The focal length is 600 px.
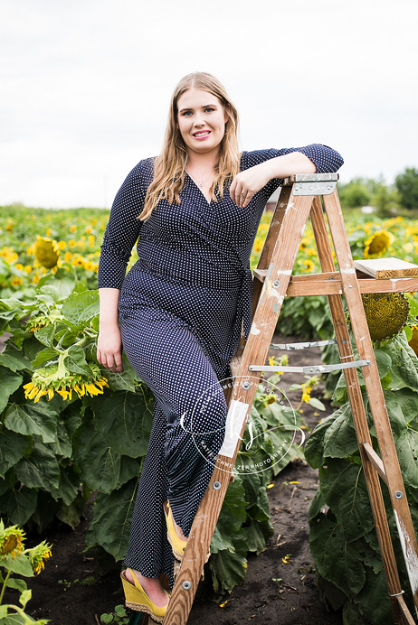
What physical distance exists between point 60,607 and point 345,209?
142ft

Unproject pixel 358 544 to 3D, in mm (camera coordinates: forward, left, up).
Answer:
(2168, -529, -819)

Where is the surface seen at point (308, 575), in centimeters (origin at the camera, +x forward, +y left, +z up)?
(253, -41, -109)

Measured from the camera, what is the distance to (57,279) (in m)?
3.41

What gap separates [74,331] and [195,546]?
816 millimetres

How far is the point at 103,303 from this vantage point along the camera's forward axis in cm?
203

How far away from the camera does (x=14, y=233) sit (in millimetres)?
11149

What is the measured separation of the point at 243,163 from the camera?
6.61ft

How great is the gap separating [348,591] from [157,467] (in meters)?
0.82

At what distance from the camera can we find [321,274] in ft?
5.74

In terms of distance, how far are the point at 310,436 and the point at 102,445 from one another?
75 centimetres

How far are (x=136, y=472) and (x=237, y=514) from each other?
432mm

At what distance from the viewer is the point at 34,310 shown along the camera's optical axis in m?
2.31

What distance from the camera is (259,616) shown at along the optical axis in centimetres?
227

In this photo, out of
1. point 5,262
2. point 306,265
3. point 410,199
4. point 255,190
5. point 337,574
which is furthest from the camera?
point 410,199

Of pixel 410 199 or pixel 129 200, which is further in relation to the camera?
pixel 410 199

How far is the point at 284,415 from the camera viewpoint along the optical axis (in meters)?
3.04

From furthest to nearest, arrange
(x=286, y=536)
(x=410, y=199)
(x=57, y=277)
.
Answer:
(x=410, y=199), (x=57, y=277), (x=286, y=536)

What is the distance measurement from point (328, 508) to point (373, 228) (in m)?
3.45

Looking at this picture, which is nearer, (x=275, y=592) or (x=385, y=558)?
(x=385, y=558)

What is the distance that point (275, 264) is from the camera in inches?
65.9

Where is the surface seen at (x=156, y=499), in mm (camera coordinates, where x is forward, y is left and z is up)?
(1985, 172, -609)

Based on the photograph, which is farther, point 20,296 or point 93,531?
point 20,296
